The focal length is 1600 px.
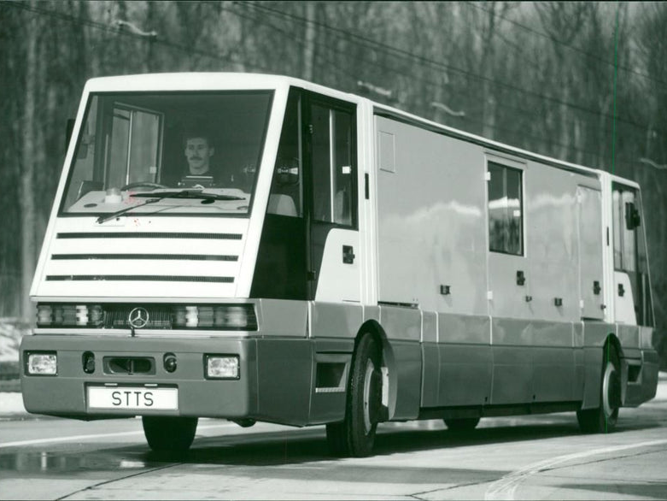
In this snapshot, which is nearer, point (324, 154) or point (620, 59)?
point (324, 154)

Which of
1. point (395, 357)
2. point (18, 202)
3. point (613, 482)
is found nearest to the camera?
point (613, 482)

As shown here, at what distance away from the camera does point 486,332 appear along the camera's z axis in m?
15.8

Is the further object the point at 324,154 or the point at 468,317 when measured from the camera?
the point at 468,317

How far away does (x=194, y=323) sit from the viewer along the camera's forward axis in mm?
11533

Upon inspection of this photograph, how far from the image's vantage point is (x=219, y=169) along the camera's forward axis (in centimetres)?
1215

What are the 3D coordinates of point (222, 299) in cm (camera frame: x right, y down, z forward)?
(-79, 35, 1144)

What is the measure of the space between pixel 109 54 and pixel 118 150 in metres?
30.6

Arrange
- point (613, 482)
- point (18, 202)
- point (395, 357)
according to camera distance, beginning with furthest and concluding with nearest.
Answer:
point (18, 202) > point (395, 357) > point (613, 482)

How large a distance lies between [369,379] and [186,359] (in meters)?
2.28

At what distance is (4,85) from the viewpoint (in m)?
36.4

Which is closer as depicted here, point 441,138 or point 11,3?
point 441,138

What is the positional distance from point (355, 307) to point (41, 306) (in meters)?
2.55

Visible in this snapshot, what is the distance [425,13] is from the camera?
58588 millimetres

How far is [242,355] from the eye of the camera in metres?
11.3

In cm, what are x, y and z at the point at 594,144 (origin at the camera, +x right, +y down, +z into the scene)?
(951, -384, 5833)

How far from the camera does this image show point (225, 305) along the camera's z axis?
1149cm

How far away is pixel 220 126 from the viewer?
40.4 feet

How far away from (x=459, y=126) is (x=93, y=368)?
148 ft

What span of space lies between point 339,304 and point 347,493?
2665 millimetres

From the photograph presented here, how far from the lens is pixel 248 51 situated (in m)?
47.9

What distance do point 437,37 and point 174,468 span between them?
159 feet

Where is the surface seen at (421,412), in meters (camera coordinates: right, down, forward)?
(0.78, 1.44, 14.25)
